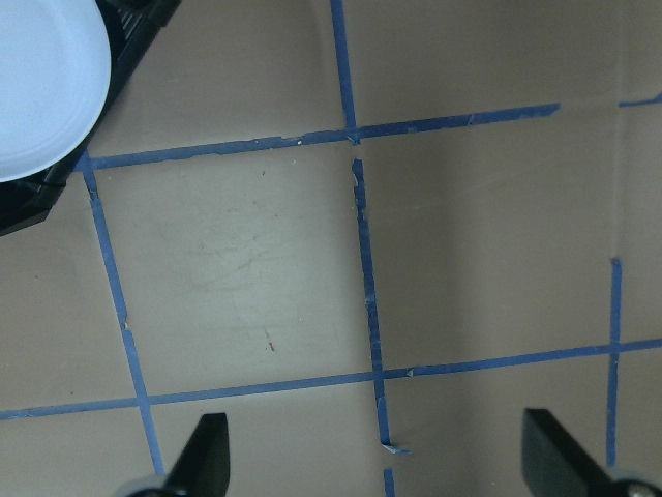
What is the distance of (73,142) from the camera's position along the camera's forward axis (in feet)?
1.258

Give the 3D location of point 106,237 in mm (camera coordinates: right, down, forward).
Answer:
(-212, -12, 447)

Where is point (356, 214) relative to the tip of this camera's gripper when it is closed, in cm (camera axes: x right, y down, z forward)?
(0.9, -9.1, 28.6)

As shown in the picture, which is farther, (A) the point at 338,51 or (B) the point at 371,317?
(B) the point at 371,317

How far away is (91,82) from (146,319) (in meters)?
0.219

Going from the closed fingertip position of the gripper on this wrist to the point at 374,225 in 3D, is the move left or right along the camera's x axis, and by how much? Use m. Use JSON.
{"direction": "right", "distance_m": 0.026}

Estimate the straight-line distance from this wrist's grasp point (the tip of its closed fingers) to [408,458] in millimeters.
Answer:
399

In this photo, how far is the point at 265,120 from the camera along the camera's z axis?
42.3 cm

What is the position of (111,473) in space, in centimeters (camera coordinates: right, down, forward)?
(-23.9, 23.9, 51.3)

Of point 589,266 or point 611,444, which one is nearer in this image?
point 589,266

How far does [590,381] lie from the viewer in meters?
0.497

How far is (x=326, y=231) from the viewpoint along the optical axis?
45.0cm

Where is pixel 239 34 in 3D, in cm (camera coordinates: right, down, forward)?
(-7.9, -18.2, 40.4)

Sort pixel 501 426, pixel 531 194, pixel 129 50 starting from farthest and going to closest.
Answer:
1. pixel 501 426
2. pixel 531 194
3. pixel 129 50

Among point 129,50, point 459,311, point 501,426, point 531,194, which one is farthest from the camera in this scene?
point 501,426

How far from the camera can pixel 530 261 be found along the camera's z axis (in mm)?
462

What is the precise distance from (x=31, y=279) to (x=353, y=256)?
30.6 cm

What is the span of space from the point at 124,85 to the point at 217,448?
368mm

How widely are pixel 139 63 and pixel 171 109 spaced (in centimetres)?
4.4

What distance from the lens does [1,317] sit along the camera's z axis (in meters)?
0.464

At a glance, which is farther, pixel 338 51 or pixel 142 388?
pixel 142 388

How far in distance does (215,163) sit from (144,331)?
182 mm

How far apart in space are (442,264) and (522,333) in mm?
113

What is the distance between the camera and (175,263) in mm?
455

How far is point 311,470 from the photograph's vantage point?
1.700 feet

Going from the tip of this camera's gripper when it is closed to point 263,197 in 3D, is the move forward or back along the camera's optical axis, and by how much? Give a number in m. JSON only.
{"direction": "forward", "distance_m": 0.280}

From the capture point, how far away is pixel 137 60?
0.400m
